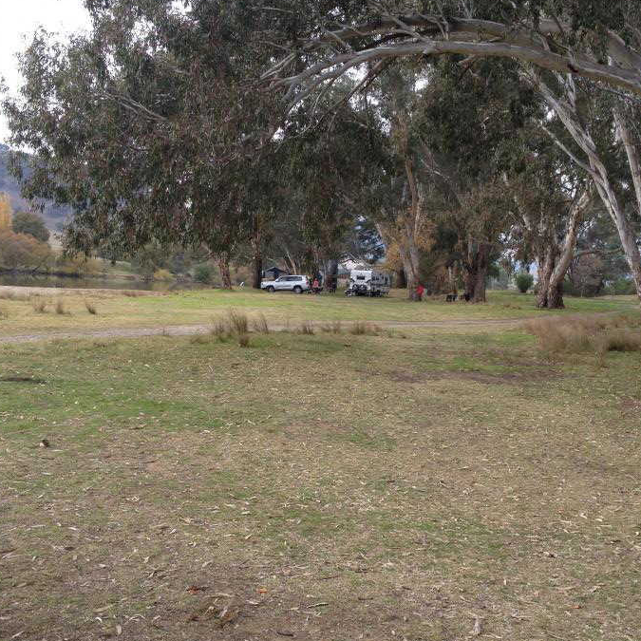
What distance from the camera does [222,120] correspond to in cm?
1207

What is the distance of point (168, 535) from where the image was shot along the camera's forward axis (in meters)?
4.19

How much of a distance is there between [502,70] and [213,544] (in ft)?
49.2

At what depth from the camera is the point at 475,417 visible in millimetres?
7882

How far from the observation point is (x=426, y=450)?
641cm

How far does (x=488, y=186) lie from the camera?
31.2 m

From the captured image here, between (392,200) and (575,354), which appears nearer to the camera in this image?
(575,354)

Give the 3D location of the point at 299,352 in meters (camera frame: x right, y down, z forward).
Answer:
(-0.35, 0.54, 12.50)

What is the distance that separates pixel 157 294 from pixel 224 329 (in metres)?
25.4

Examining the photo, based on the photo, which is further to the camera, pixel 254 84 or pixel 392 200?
pixel 392 200

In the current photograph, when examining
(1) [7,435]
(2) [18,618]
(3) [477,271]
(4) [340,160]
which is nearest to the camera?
(2) [18,618]

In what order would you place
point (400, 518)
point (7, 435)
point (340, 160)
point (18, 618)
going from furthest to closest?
point (340, 160) → point (7, 435) → point (400, 518) → point (18, 618)

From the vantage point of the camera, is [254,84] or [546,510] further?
[254,84]

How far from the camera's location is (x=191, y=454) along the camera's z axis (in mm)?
5909

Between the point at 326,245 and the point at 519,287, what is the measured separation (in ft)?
195

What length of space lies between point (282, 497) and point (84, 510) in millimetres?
1253

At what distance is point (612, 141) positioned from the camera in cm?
2520

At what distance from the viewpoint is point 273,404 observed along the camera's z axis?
8113 mm

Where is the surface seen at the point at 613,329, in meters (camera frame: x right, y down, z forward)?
(6.91, 0.22, 17.47)

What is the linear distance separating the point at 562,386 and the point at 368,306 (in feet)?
84.4

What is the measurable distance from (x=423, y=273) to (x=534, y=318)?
1499 inches

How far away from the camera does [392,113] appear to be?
3244 cm

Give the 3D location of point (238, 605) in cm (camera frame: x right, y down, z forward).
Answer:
(-37, 129, 337)
